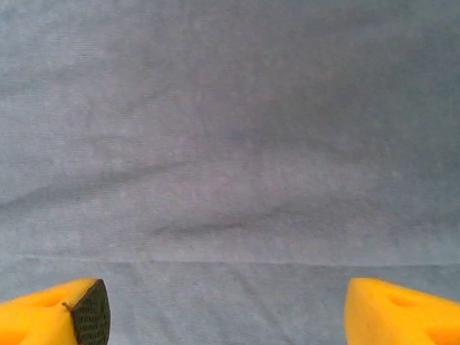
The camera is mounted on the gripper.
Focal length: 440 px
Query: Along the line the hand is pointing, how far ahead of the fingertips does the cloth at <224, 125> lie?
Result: 7.1 cm.
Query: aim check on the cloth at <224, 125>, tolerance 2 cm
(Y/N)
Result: Y.
